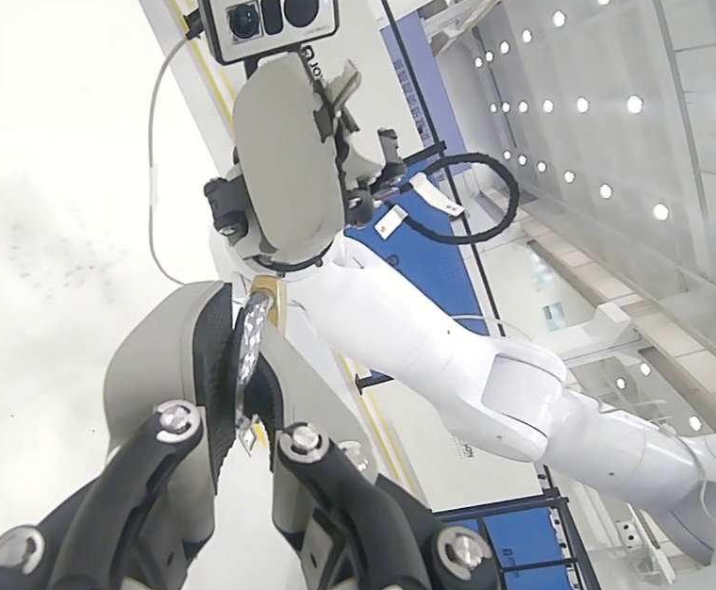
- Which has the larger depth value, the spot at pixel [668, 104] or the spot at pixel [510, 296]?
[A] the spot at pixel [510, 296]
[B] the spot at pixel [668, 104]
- A
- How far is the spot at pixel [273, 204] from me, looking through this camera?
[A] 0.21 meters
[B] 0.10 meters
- A
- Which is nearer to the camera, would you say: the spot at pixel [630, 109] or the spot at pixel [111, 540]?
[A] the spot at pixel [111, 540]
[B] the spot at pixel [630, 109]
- A
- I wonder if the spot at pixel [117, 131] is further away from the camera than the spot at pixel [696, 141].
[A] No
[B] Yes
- A
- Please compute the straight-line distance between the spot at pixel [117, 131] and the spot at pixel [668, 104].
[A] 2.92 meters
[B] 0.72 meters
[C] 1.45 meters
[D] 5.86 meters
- D
